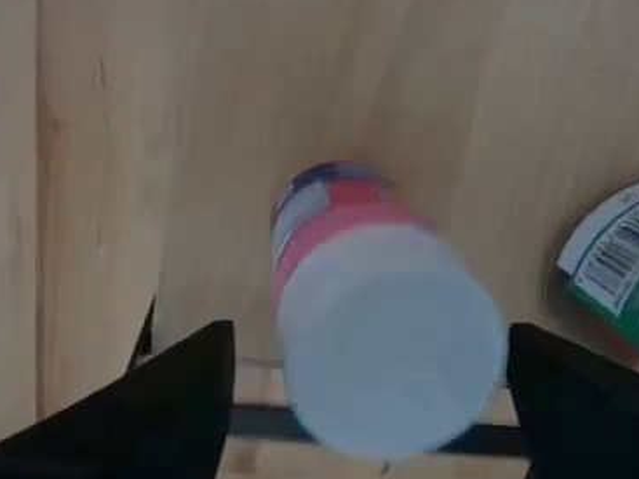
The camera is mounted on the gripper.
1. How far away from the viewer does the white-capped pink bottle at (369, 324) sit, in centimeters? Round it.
About 9 centimeters.
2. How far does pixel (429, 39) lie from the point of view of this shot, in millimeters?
About 155 millimeters.
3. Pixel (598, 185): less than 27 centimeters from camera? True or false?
True.
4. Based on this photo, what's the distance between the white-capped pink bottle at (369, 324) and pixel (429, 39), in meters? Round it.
About 0.10 meters.
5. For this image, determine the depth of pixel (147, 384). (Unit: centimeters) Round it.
About 8 centimeters.
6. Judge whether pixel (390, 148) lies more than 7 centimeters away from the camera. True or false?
True.
